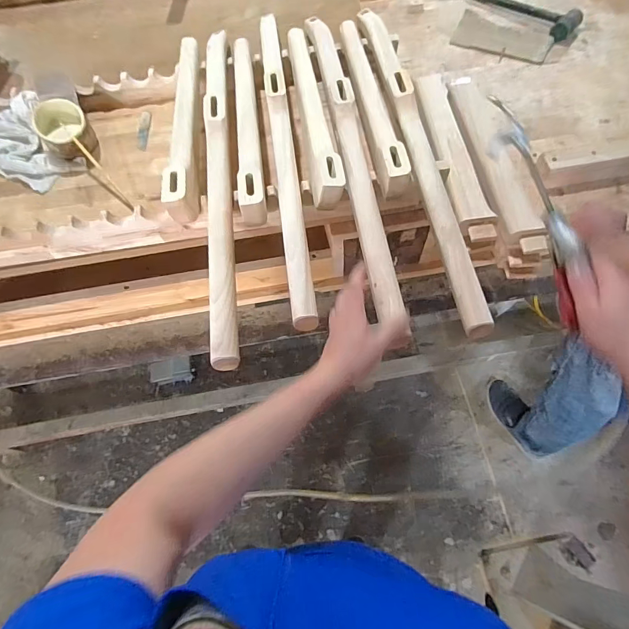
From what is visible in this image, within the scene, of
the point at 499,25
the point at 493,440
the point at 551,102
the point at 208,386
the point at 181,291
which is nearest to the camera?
the point at 181,291

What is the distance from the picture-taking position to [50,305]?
71.5 centimetres

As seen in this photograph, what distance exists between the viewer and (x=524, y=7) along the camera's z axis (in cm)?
102.8

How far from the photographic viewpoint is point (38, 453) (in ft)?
4.582

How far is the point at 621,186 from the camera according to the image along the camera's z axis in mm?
813

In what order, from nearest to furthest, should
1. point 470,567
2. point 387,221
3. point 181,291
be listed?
point 387,221 → point 181,291 → point 470,567

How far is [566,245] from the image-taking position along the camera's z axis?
38.9 cm

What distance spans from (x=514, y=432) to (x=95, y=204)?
131.1 centimetres

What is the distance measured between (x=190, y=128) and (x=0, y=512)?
1.476 meters

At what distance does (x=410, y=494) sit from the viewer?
1.273 m

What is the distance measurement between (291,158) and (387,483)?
1.095 m

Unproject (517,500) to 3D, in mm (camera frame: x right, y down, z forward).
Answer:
(645, 589, 1243)

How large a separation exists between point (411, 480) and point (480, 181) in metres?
1.006

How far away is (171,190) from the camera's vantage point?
20.78 inches

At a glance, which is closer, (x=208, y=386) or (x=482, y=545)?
(x=482, y=545)

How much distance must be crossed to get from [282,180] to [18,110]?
53.0cm

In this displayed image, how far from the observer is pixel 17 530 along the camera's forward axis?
4.209 ft

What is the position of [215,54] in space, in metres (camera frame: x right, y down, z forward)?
(-0.172, -0.456, 0.690)

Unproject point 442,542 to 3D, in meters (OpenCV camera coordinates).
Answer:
(0.392, 0.695, 1.202)

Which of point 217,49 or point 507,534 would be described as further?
point 507,534

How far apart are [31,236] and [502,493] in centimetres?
139.4

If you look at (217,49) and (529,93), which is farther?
(529,93)

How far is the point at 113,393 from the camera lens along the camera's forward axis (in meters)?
1.525
